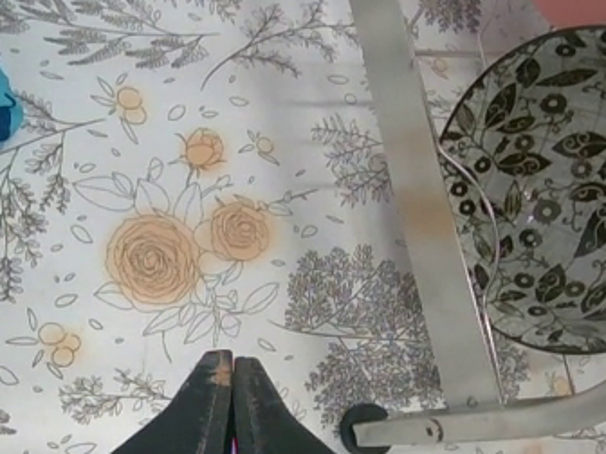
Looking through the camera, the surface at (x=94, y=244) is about 27.9 cm away.
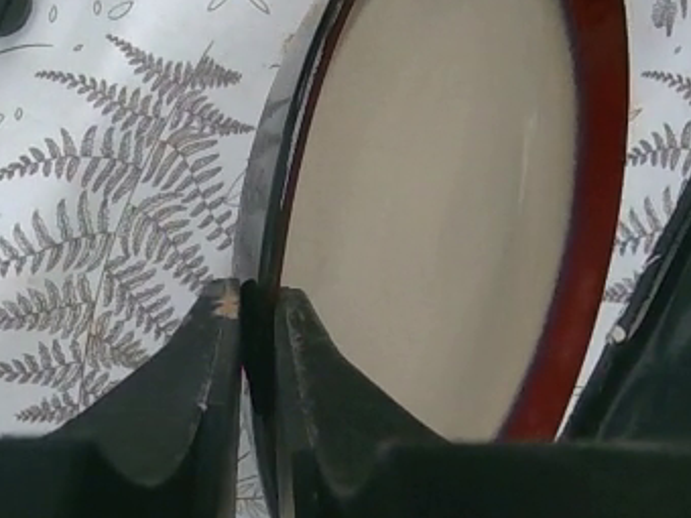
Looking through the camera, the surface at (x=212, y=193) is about 28.2 cm away.
